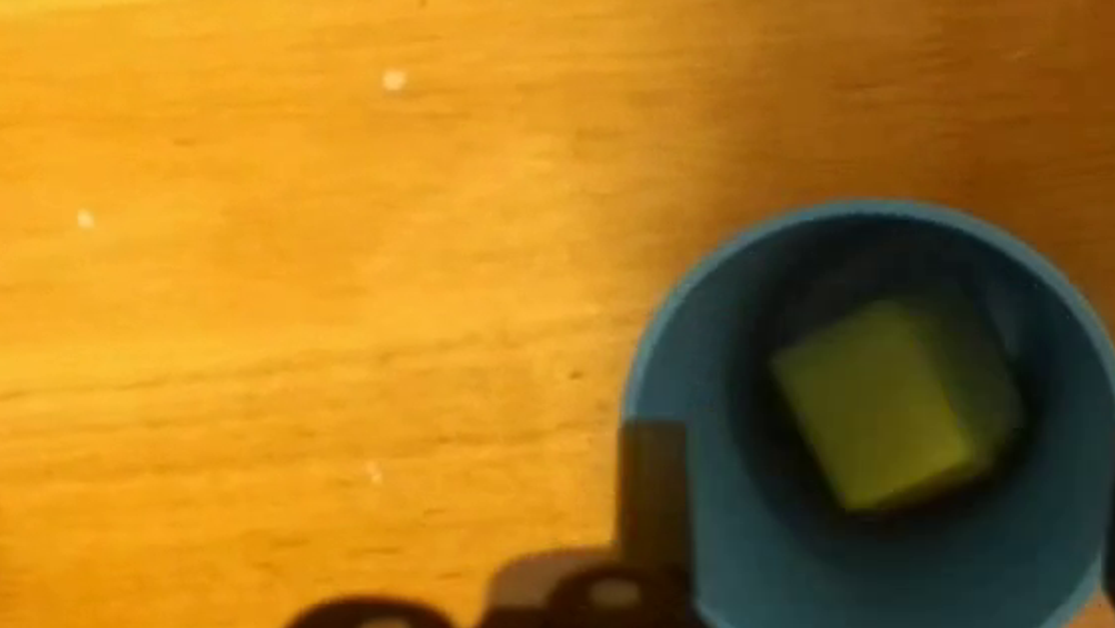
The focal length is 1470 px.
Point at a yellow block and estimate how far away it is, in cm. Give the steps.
Position in the image: (884, 413)
Endpoints: (806, 447), (995, 356)
Apparent span = √((995 - 806)² + (447 - 356)²) = 210 px
Real span ≈ 4.1 cm
Distance from the camera = focal length · real span / apparent span = 1470 · 4.1 / 210 = 28.7 cm
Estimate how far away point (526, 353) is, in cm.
31.9
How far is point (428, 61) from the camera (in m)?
0.311
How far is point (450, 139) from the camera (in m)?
0.313
